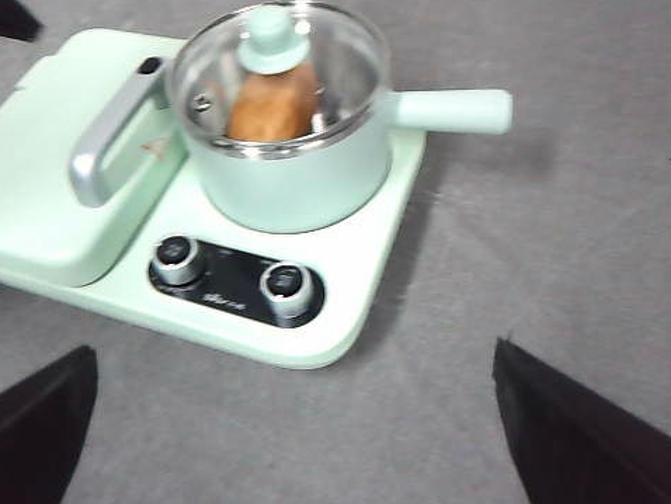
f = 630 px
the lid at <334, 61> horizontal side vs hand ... right
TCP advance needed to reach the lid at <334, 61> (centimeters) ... 38.2
